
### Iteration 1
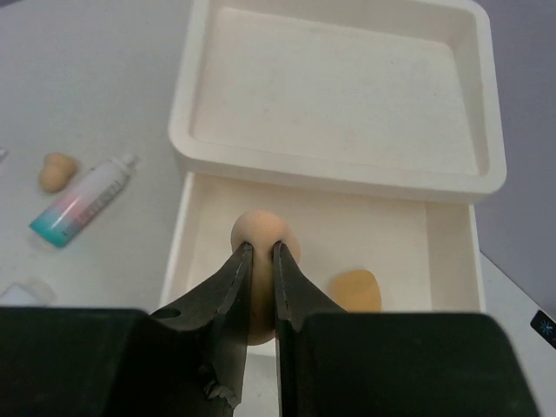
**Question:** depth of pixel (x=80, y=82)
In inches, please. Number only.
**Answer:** 22.1

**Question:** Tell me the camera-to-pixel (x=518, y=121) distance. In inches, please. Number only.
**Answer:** 15.0

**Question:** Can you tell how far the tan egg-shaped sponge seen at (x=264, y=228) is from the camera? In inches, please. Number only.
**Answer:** 5.8


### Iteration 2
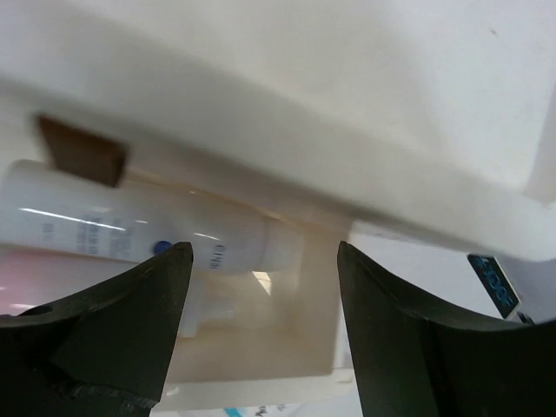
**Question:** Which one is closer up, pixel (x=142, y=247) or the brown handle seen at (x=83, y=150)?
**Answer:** brown handle seen at (x=83, y=150)

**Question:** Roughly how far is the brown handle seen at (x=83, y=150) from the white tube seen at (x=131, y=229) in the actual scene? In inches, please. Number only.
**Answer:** 3.0

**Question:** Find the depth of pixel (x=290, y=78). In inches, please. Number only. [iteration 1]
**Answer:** 11.8

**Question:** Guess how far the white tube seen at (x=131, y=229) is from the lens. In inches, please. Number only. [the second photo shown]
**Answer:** 6.8

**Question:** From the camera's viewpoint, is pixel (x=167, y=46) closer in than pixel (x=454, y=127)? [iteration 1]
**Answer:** no

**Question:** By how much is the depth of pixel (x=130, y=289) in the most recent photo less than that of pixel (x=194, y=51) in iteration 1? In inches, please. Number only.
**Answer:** 7.1

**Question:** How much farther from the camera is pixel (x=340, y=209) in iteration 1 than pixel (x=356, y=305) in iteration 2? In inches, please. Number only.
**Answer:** 8.7

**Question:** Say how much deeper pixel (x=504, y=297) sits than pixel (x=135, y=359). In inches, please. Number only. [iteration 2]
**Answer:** 13.2

